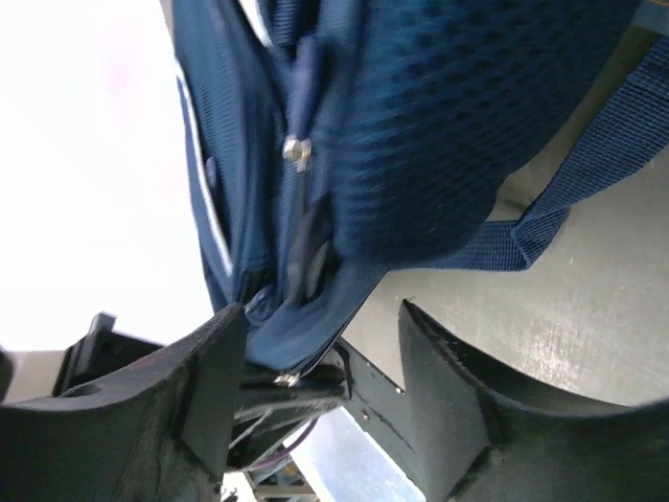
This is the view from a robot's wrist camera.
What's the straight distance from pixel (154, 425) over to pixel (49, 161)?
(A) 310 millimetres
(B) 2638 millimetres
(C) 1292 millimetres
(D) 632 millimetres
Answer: (D)
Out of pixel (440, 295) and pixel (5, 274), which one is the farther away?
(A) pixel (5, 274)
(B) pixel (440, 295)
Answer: (A)
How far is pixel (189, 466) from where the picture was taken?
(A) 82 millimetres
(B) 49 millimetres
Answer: (A)
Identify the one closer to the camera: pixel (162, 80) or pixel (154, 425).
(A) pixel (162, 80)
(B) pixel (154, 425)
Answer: (B)
